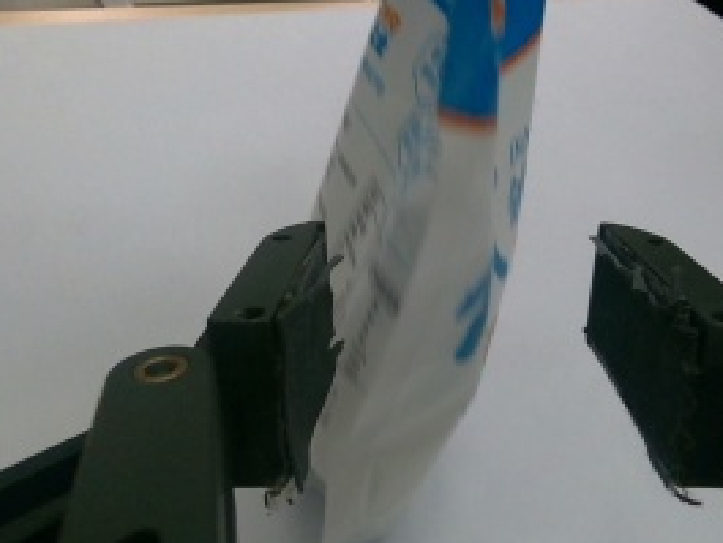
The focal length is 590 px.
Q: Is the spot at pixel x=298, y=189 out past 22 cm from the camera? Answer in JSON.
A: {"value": true}
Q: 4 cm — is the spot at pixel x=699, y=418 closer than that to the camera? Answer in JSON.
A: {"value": false}
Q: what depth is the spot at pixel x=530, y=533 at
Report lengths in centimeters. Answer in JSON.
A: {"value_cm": 18.8}
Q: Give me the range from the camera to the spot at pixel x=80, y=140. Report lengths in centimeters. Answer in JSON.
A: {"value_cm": 27.4}
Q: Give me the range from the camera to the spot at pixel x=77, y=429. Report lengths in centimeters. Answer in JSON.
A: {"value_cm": 18.6}
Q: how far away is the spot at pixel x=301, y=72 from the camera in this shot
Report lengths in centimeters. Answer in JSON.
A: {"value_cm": 35.1}
